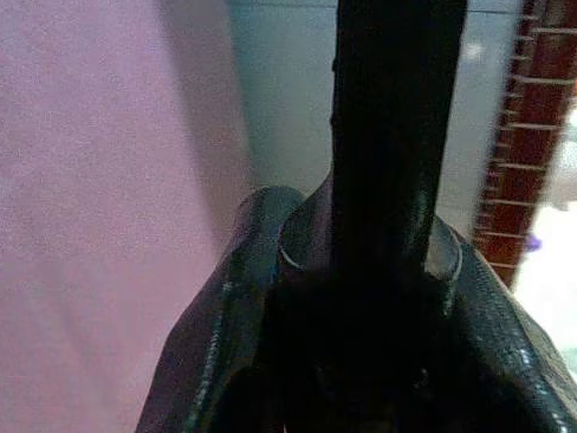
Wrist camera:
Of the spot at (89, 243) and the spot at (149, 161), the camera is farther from the spot at (149, 161).
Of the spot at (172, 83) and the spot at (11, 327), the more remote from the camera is the spot at (172, 83).
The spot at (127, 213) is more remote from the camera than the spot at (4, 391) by 8.5 centimeters.
